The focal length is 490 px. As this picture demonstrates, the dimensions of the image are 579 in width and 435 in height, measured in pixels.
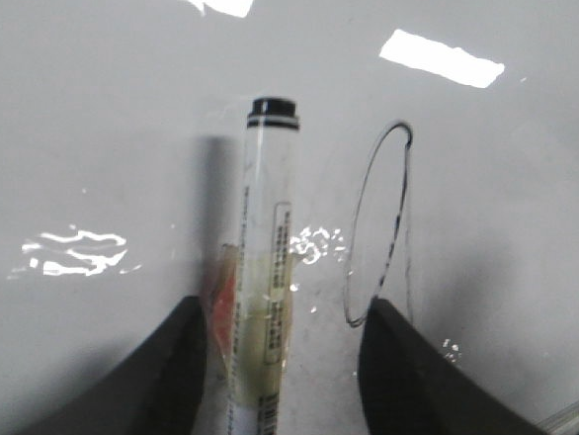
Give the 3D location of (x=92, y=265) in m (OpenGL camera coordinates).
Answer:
(-0.054, -0.013, -0.136)

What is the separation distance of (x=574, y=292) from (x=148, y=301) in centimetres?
32.1

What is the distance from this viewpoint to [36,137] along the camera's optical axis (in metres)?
0.125

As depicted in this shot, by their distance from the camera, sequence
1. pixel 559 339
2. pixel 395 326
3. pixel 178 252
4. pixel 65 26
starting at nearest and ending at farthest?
1. pixel 395 326
2. pixel 65 26
3. pixel 178 252
4. pixel 559 339

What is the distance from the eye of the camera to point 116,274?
0.140 m

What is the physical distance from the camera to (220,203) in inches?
6.32

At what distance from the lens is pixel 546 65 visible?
30.8 centimetres

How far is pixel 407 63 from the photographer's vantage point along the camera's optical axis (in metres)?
0.218

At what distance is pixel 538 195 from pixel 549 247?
38mm

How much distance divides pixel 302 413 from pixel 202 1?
151 mm

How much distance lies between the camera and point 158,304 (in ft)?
0.489

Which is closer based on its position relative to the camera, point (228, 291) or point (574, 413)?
point (228, 291)

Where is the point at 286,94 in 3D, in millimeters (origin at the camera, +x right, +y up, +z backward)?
(-1, 45, -175)

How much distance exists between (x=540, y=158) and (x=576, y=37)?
10.0cm

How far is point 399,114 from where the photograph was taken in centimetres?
21.6

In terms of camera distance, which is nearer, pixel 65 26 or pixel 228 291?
pixel 65 26

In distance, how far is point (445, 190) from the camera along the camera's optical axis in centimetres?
24.1

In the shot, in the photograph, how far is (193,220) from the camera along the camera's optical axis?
15.4cm

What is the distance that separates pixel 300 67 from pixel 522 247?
19.5 centimetres

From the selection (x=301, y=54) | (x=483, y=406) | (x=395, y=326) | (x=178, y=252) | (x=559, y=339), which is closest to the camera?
(x=483, y=406)

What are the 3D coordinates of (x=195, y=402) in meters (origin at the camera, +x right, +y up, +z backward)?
(-0.019, -0.036, -0.098)

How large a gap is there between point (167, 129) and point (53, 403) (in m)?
0.081

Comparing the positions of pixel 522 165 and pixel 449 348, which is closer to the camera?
pixel 449 348
